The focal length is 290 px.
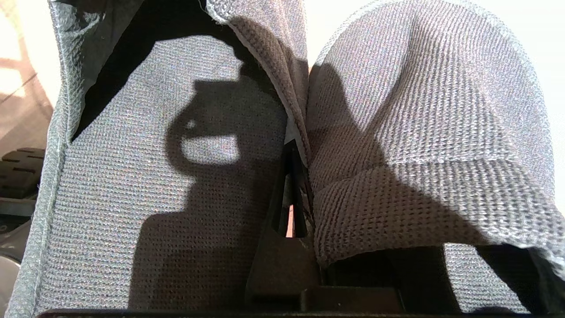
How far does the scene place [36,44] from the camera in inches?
15.48

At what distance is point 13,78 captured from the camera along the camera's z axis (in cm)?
40.9

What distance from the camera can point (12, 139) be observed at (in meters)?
0.441

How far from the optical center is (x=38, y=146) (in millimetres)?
447

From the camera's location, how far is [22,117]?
429mm

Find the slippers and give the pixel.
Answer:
[397,146]
